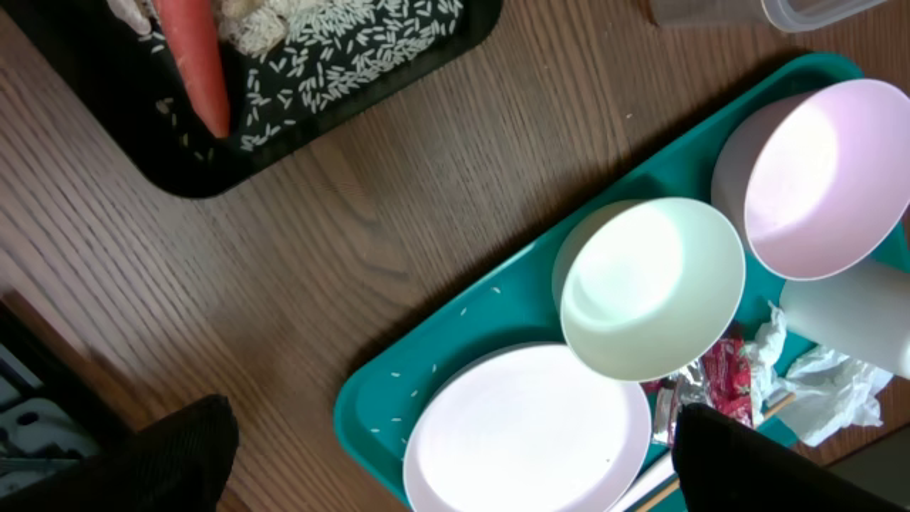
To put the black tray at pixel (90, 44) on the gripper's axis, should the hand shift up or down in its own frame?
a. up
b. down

a

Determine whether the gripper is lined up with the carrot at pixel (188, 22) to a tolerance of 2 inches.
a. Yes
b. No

b

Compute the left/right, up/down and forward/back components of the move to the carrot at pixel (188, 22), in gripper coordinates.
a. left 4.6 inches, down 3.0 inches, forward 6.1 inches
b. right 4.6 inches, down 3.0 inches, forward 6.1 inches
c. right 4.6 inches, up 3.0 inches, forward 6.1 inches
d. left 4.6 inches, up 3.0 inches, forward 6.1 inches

d

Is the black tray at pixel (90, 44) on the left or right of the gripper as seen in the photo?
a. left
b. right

a

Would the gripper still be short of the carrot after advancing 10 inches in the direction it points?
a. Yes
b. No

b

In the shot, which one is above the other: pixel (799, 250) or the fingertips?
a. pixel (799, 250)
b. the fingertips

a

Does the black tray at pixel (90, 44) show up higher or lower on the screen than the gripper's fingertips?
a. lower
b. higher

b

